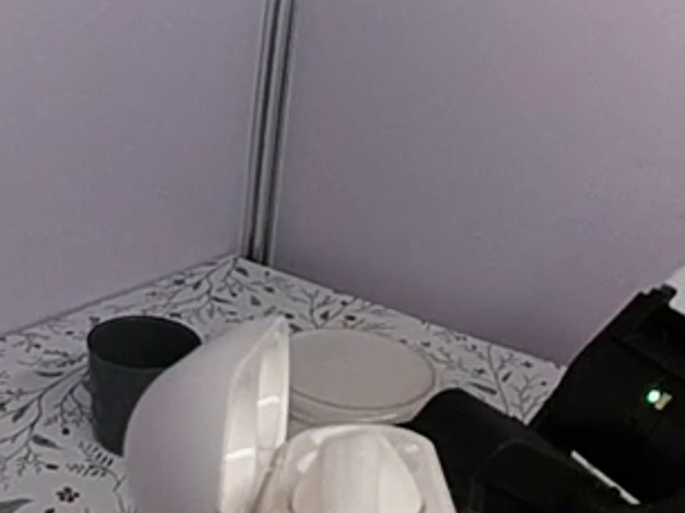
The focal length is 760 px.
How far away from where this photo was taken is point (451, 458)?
230 millimetres

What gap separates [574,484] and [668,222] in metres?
0.62

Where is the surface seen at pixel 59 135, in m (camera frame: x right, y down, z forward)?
(-0.283, -0.116, 0.721)

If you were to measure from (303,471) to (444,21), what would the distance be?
2.735ft

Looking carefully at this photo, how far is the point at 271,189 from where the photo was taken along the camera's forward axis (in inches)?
40.78

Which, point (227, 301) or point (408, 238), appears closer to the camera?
point (227, 301)

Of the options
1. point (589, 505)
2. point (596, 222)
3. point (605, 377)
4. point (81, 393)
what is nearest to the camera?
point (589, 505)

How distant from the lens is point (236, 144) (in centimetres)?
98.1

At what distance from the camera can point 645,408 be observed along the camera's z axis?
270 mm

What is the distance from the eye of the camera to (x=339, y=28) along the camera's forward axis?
92.9cm

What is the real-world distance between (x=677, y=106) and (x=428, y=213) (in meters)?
0.33

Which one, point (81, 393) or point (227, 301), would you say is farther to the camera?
point (227, 301)

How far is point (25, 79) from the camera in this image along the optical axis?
662 mm

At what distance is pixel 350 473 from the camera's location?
83 mm

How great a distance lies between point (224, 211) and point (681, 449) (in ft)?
2.65

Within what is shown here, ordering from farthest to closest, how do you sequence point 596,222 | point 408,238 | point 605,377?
point 408,238
point 596,222
point 605,377

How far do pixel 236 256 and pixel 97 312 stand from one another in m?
0.26

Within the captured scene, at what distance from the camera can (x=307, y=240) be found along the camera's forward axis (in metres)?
1.03

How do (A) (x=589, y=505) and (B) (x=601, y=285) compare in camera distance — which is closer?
(A) (x=589, y=505)

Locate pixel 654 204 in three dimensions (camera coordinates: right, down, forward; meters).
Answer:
(0.339, -0.051, 0.782)

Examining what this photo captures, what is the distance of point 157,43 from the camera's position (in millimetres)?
800

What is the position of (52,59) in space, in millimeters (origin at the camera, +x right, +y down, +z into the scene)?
(-281, -185, 683)

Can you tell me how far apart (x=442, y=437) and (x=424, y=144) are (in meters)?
0.70
